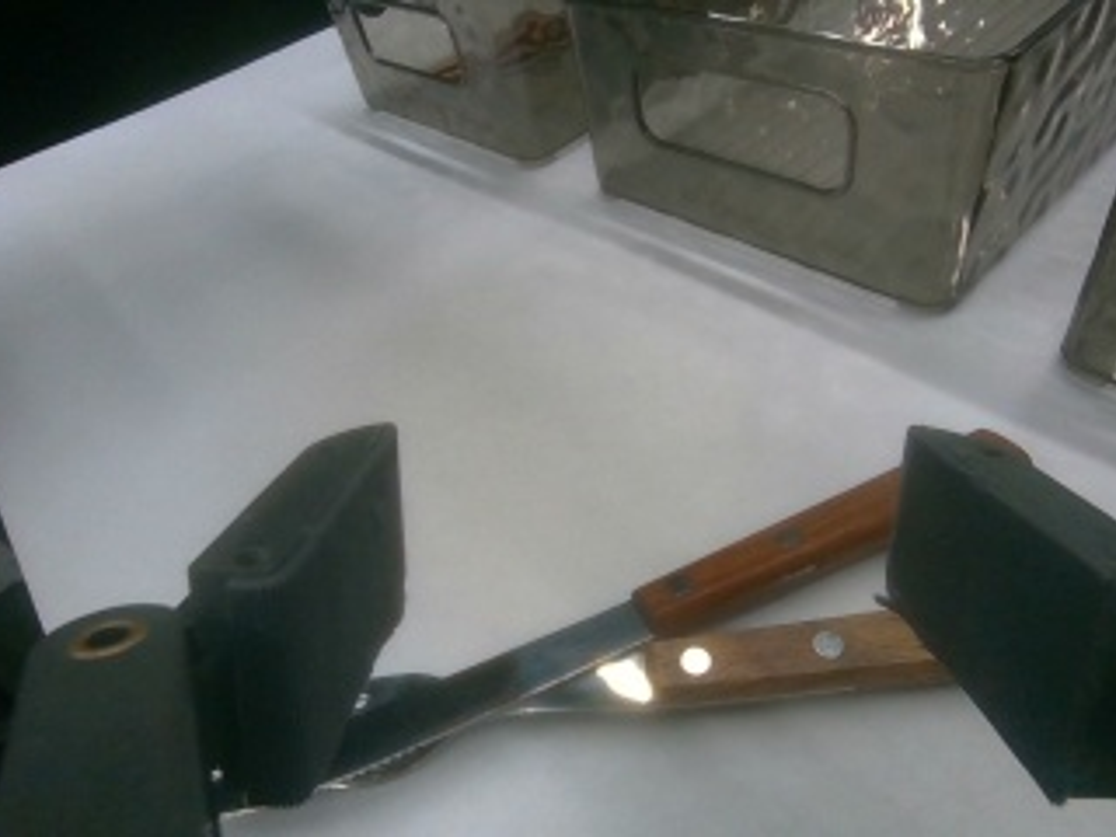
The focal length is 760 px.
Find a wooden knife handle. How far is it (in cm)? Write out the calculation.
Position in the image: (838, 531)
Edge pixels: (764, 532), (789, 586)
Size in the image = √((789 − 764)² + (586 − 532)²) = 60 px
True size ≈ 1.3 cm
Depth = focal length × true size ÷ size in the image = 760 × 1.3 ÷ 60 = 16.5 cm
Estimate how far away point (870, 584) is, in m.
0.173
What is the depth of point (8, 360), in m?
0.302
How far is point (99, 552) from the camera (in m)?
0.222
